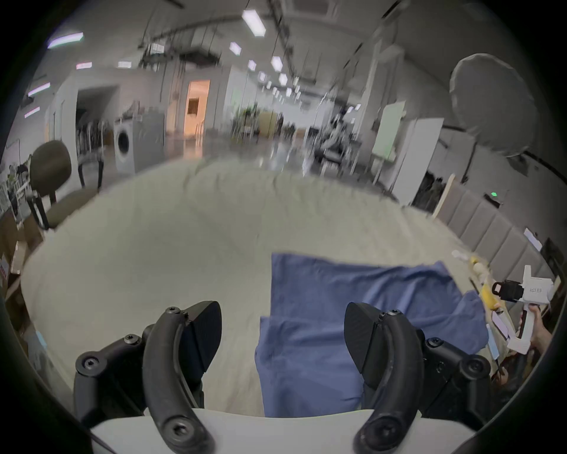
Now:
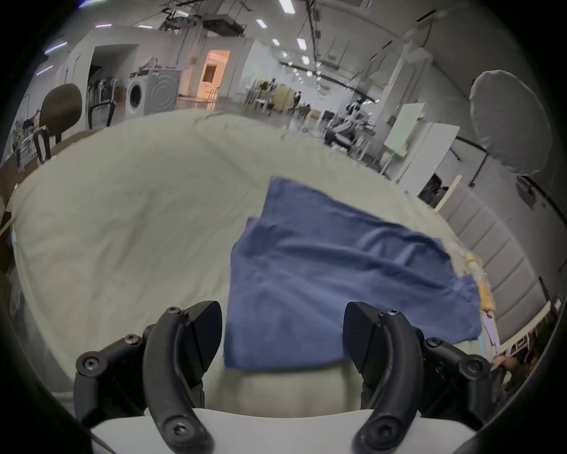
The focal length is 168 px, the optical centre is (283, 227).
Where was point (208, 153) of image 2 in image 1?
[207, 230]
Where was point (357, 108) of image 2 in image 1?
[340, 121]
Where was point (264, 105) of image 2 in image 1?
[250, 133]
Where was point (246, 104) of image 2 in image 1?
[233, 135]
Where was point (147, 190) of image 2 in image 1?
[162, 292]
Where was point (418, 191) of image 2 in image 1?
[414, 194]
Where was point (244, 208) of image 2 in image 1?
[254, 299]
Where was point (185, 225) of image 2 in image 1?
hidden
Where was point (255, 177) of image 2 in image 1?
[257, 254]
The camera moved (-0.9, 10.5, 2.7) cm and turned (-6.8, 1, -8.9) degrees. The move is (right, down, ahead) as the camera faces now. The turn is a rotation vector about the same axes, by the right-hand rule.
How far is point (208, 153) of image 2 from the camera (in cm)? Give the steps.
Same point in image 1: (207, 230)
Lens distortion: too large to triangulate
Depth ≈ 33.6 cm
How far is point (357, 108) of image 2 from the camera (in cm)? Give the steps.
Same point in image 1: (340, 121)
Lens distortion: too large to triangulate
Depth ≈ 304.1 cm
